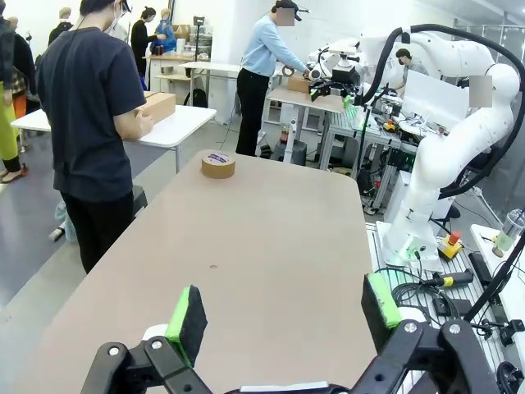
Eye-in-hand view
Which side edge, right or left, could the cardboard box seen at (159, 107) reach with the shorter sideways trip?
left
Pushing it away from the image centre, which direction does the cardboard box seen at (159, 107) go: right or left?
left
